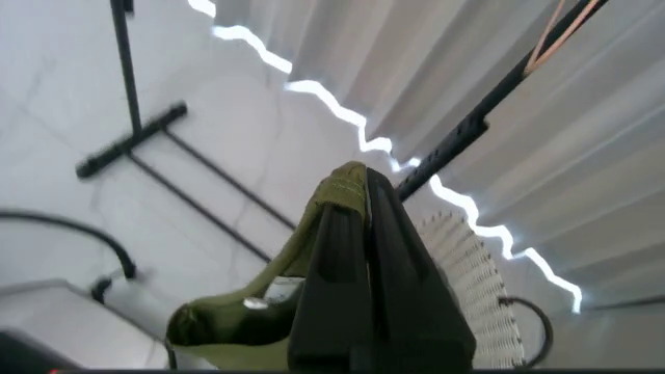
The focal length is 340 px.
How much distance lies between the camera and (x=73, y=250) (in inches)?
33.55

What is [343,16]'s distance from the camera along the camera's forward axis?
4.012 feet

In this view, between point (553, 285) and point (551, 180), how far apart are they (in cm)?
55.5

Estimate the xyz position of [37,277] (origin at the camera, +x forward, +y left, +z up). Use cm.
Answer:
(79.7, 70.4, -22.0)

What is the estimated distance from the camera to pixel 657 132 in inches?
37.97

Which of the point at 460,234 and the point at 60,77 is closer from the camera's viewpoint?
the point at 460,234

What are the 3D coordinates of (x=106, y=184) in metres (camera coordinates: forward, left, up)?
(0.966, 0.649, 0.007)

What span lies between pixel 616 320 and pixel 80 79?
197.2 centimetres

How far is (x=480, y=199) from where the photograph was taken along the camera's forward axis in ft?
4.70

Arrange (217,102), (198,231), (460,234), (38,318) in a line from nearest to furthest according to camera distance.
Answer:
1. (38,318)
2. (460,234)
3. (198,231)
4. (217,102)

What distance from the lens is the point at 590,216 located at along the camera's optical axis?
118.9 cm

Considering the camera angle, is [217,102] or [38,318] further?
[217,102]

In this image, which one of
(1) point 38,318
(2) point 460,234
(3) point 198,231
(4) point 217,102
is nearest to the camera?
(1) point 38,318

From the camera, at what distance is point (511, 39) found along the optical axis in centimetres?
96.6

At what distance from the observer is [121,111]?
3.614 feet

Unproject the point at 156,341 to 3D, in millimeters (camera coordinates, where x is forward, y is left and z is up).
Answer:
(617, 323, -287)

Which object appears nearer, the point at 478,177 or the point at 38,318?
the point at 38,318

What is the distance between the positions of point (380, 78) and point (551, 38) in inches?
36.78

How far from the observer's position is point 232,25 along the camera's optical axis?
1.46 m

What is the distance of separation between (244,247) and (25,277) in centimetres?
52.3

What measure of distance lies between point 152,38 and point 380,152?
1028mm

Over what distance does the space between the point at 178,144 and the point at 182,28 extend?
0.60 metres

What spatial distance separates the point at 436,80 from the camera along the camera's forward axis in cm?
116.5
